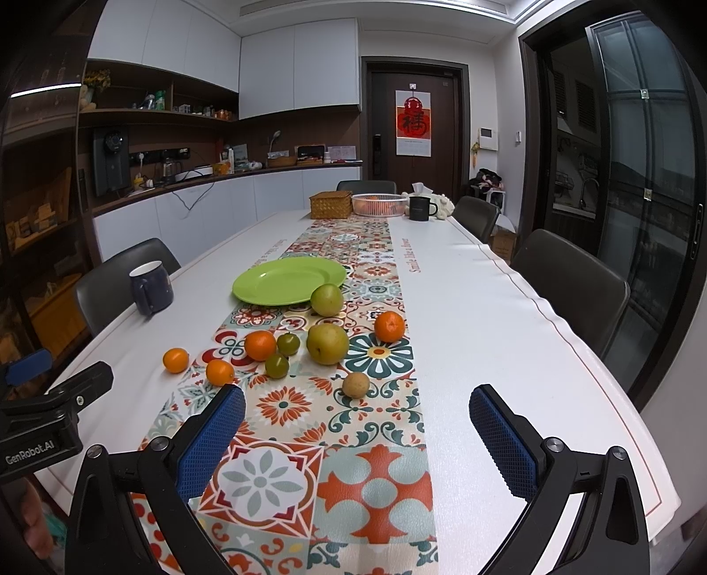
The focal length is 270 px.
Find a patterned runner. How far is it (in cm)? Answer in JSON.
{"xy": [320, 484], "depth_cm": 18.7}
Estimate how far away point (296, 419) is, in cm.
24.9
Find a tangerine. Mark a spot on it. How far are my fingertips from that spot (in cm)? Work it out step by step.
Where the fingertips would meet: at (359, 379), depth ≈ 12.9 cm
Tangerine: at (389, 326), depth ≈ 34.1 cm
Ahead = object depth - fingertip depth = 34.1 - 12.9 = 21.2 cm
Right of the fingertips ≈ 3.8 cm
Down from the fingertips ≈ -0.9 cm
Total distance = √(ahead² + right² + down²) = √(21.2² + 3.8² + (-0.9)²) = 21.6 cm
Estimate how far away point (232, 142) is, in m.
2.076
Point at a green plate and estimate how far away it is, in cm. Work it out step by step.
Position in the image: (288, 280)
Edges: (232, 292), (344, 269)
Apparent size = √((344 - 232)² + (292 - 269)²) = 114 px
Physical size ≈ 21.9 cm
Distance from the camera = focal length × physical size / apparent size = 270 × 21.9 / 114 = 51.9 cm
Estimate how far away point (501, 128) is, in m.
1.789
